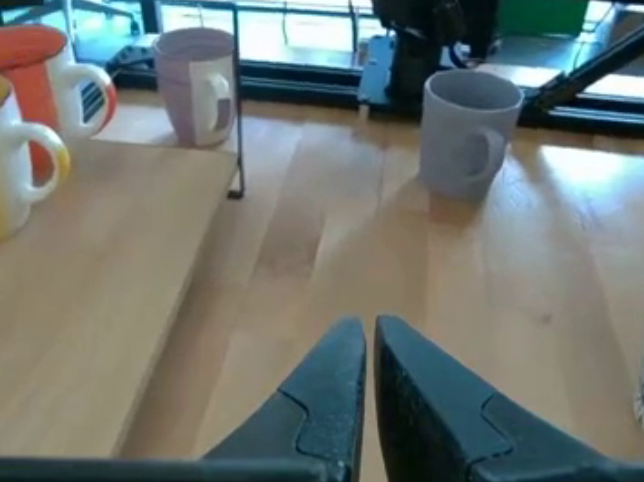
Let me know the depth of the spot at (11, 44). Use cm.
45.5 cm or so.
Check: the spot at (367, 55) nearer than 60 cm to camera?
No.
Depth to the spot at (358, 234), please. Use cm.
The spot at (358, 234) sits about 52.2 cm away.
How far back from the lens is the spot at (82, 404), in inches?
Approximately 12.8 in.
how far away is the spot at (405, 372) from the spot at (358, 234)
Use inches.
Roughly 17.4 in.
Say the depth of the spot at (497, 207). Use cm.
It's about 56.2 cm away.
